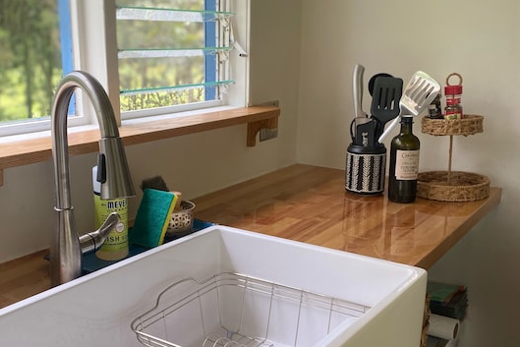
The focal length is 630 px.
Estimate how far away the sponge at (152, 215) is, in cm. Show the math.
Opposite edges: (161, 190), (143, 249)
Actual size ≈ 12.6 cm
Size in pixels = sqrt((161 - 143)^2 + (249 - 190)^2) = 62 px
Depth = focal length * actual size / size in pixels = 630 * 12.6 / 62 = 128.0 cm
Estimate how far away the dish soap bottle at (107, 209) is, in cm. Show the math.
Opposite edges: (97, 165), (102, 260)
Actual size ≈ 18.3 cm
Size in pixels = sqrt((102 - 97)^2 + (260 - 165)^2) = 95 px
Depth = focal length * actual size / size in pixels = 630 * 18.3 / 95 = 121.4 cm
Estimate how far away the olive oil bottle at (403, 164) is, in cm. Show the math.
Opposite edges: (406, 115), (402, 203)
Actual size ≈ 22.0 cm
Size in pixels = sqrt((406 - 402)^2 + (203 - 115)^2) = 88 px
Depth = focal length * actual size / size in pixels = 630 * 22.0 / 88 = 157.5 cm
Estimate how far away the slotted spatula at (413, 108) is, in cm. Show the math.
Opposite edges: (429, 75), (385, 146)
Actual size ≈ 20.5 cm
Size in pixels = sqrt((429 - 385)^2 + (146 - 75)^2) = 84 px
Depth = focal length * actual size / size in pixels = 630 * 20.5 / 84 = 153.8 cm
